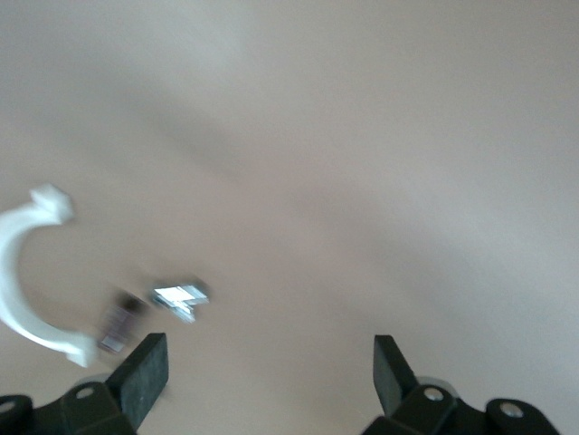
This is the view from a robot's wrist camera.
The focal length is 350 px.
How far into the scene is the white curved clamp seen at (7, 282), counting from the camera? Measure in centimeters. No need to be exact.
about 39 cm

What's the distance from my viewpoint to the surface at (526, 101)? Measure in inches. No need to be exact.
about 13 in

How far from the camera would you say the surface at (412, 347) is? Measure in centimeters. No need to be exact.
about 40 cm

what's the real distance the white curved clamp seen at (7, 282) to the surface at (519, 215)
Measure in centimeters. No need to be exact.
about 56 cm

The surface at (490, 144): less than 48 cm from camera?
yes

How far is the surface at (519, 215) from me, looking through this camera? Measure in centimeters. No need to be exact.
about 36 cm

